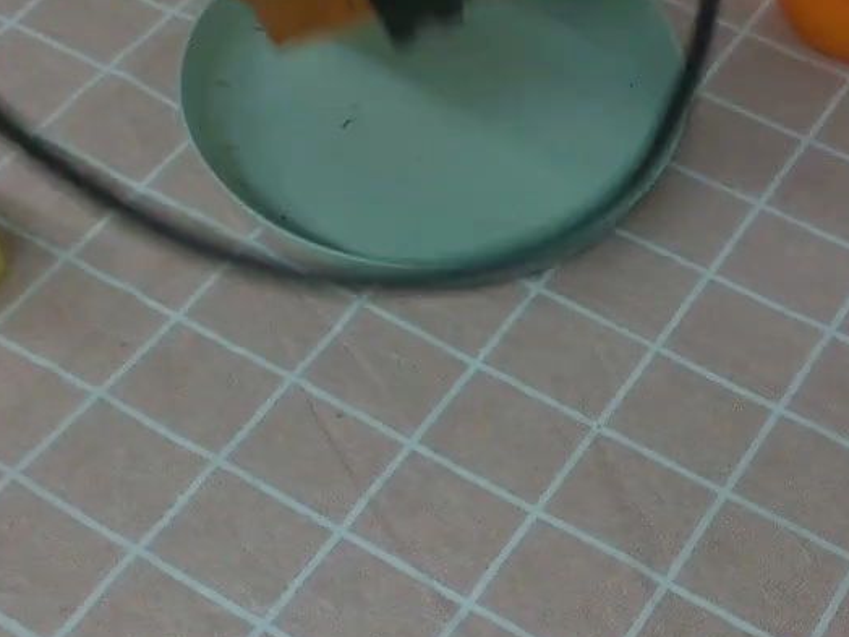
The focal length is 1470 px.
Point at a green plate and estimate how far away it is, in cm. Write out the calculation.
Pixel: (430, 154)
Edge pixels: (194, 141), (661, 110)
Size in the image = √((661 - 194)² + (141 - 110)²) = 468 px
True size ≈ 17.7 cm
Depth = focal length · true size / size in the image = 1470 · 17.7 / 468 = 55.6 cm
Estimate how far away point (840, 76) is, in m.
0.59
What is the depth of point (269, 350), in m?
0.51
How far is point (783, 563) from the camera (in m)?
0.47
